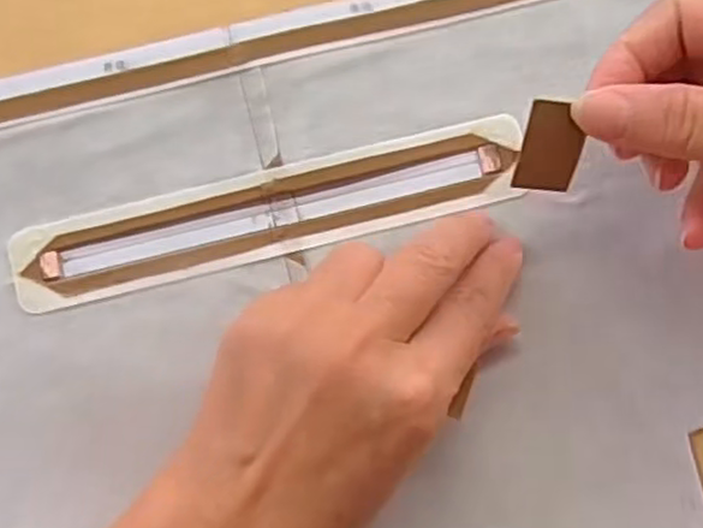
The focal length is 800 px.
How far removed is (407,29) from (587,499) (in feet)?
0.632

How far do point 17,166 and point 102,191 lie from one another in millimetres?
34

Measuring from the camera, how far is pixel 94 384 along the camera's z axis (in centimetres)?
30.0

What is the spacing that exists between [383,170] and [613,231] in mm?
91

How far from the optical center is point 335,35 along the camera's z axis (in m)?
0.310

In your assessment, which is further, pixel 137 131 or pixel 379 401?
pixel 137 131

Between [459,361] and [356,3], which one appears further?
[356,3]

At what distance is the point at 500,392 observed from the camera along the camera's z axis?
1.042 ft

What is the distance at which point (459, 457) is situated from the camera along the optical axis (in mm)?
315

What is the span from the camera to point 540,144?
0.884 feet

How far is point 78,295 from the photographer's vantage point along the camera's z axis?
30.0 centimetres

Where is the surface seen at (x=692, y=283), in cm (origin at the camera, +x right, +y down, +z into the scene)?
(13.0, 0.7, 31.5)

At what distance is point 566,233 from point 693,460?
3.83 inches

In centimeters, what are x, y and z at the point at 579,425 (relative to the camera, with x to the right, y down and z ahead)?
(8.7, 6.1, 31.4)

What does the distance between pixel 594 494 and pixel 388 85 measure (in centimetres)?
17.4

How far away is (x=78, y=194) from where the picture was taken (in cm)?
29.9

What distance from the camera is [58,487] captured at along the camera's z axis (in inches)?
11.58

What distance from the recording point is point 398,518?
0.308m

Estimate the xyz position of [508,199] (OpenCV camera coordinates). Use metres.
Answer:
(0.061, -0.025, 0.314)

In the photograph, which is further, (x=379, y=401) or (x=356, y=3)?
(x=356, y=3)

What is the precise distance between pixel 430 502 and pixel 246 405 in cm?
9.6
